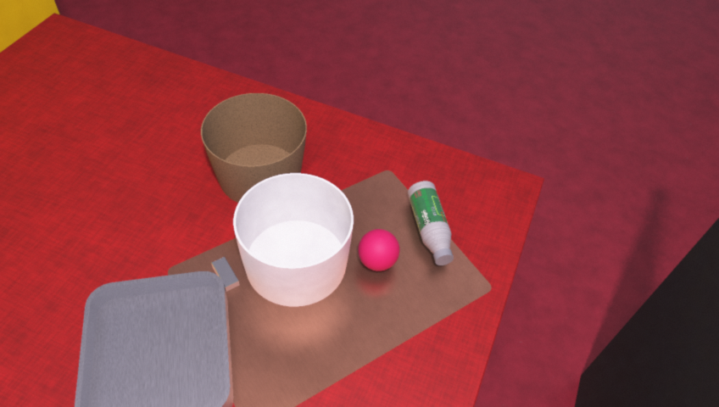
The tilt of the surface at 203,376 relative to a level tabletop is 0 degrees.
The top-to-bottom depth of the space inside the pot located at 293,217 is 112mm.
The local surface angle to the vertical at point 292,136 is 7 degrees.
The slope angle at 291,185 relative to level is 88 degrees.
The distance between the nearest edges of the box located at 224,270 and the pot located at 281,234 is 15mm.
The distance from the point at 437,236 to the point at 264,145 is 379mm.
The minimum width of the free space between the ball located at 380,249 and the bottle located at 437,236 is 46mm.
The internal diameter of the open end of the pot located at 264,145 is 170mm.
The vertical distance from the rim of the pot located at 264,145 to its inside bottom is 113mm.
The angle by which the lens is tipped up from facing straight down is 39 degrees.
